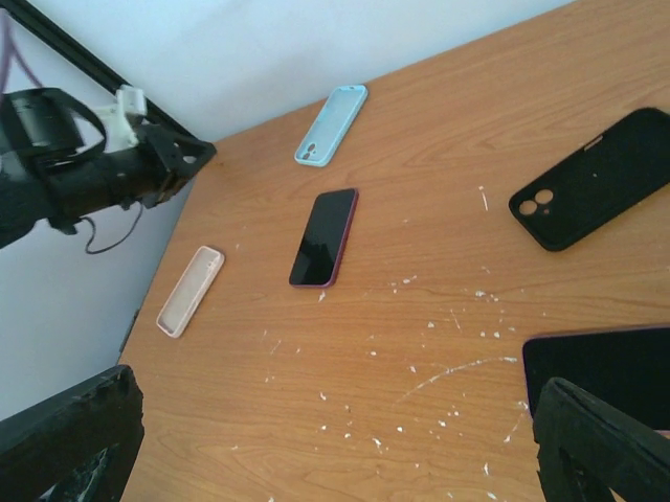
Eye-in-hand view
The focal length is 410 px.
The spot at pixel <647, 485> — depth?
0.062 metres
What depth would a depth sensor at the camera report for the spot at pixel <194, 128>?
0.908 metres
Does the spot at pixel <465, 468> fall at a range of less than 0.6 metres from the camera? Reply YES or NO.
YES
Can you estimate how far the spot at pixel <194, 128> is from the spot at pixel <465, 468>?
0.843 metres
Would you say the spot at pixel <77, 286> lies more than 0.4 metres from where the camera is? Reply YES or NO.
YES
Does the spot at pixel <331, 248> lie beyond 1 metre of the camera? Reply YES or NO.
NO
Ranking the spot at pixel <606, 367> and the spot at pixel <148, 162> by distance from the camera, which comes out farther?
the spot at pixel <148, 162>
